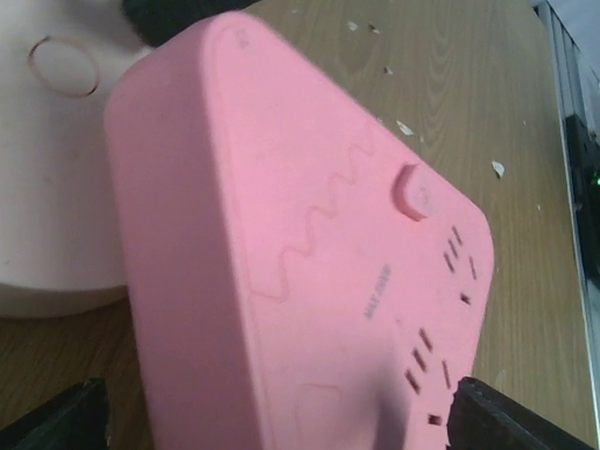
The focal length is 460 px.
Prompt: The socket at <300, 253> vs the spot at <422, 127>, which is nearer the lens?
Response: socket at <300, 253>

Prompt: Distance between the spot at <1, 189> and the socket at <300, 253> please
[meters]
Response: 0.055

Prompt: What distance is the spot at <96, 438> from the camera at? [meters]
Response: 0.090

Prompt: Guess how far the spot at <510, 313> is from the lens. [meters]
Response: 0.270

Prompt: how far between the spot at <9, 168> and the spot at <350, 250>
[meters]
Response: 0.066

Prompt: What's the distance to the spot at <146, 100> from the camera position? [meters]
Response: 0.075

Prompt: Tell me how far into the scene the spot at <9, 168> sits, measured from the camera. [meters]
Response: 0.082

Prompt: What's the z-distance of the spot at <350, 250> from the camera? [meters]
Response: 0.091

